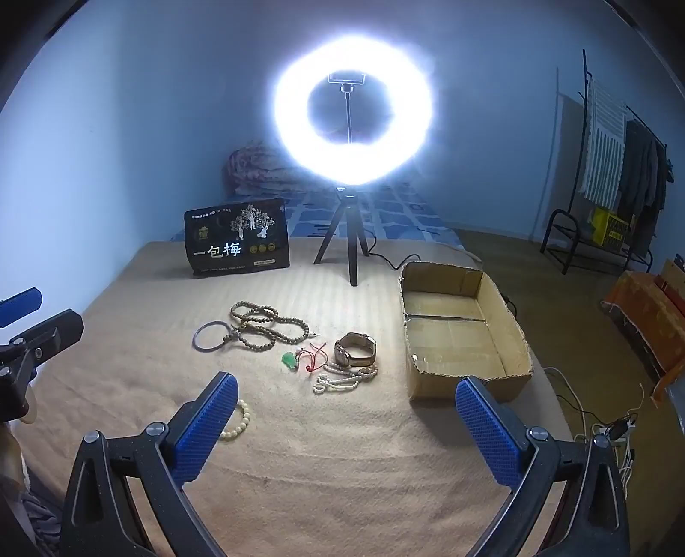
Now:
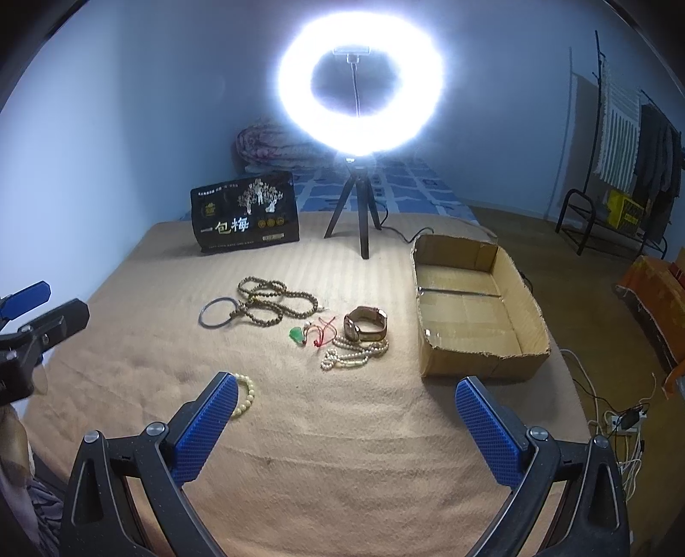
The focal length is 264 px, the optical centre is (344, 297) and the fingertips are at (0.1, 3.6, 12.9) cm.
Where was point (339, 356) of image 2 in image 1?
[330, 381]
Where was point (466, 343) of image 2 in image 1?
[452, 368]
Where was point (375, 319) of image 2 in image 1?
[364, 346]
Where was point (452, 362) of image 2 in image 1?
[438, 385]
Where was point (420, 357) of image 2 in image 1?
[408, 381]
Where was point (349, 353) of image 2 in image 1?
[340, 378]
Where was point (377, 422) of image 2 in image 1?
[368, 443]
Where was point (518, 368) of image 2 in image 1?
[502, 389]
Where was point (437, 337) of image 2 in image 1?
[424, 362]
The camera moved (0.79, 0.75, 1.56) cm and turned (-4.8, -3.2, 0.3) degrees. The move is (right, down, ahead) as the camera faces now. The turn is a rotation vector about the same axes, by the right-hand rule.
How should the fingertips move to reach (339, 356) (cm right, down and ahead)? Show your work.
Match in image 1: (330, 381)
Lens distortion: small
Corrected for the turn = (330, 381) rotated by (4.8, 3.2, -0.3) degrees = (345, 357)
Disparity in x = 345 - 339 = 6 px, too small to triangulate
Depth ≈ 32.9 cm
Right of the camera = (x - centre x) * depth / focal length = (339 - 344) * 32.9 / 264 = -0.6 cm
Down from the camera = (y - centre y) * depth / focal length = (356 - 297) * 32.9 / 264 = 7.4 cm
Offset = (right, down, depth) - fingertips = (-0.6, 7.4, 32.9) - (0.1, 3.6, 12.9) = (-0.7, 3.8, 20.0) cm
Between the fingers? no
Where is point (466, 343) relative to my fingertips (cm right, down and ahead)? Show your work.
Match in image 1: (452, 368)
Lens distortion: small
Corrected for the turn = (452, 368) rotated by (4.8, 3.2, -0.3) degrees = (468, 346)
Disparity in y = 346 - 343 = 3 px, too small to triangulate
Depth ≈ 32.9 cm
Right of the camera ≈ 16.6 cm
Down from the camera ≈ 6.3 cm
Offset = (right, down, depth) - fingertips = (16.6, 6.3, 32.9) - (0.1, 3.6, 12.9) = (16.5, 2.7, 20.0) cm
Between the fingers? no
